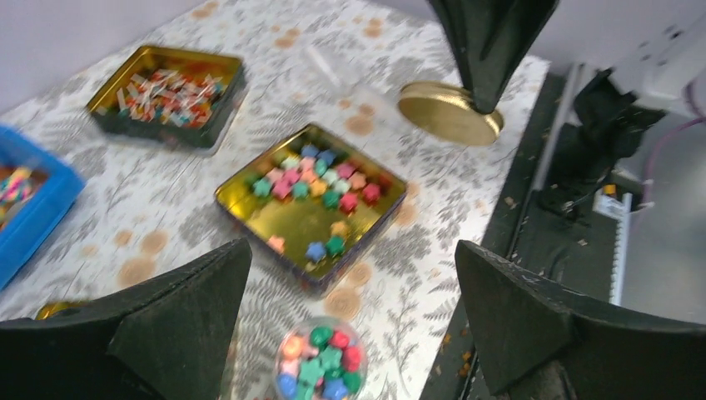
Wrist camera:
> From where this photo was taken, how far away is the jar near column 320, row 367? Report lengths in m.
about 0.328 meters
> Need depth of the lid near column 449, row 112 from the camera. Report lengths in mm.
about 252 millimeters
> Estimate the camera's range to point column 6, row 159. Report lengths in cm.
about 41.1 centimeters
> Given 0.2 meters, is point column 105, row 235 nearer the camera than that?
no
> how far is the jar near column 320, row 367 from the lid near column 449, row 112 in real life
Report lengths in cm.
about 24.7 centimeters
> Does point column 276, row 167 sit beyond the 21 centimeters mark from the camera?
yes
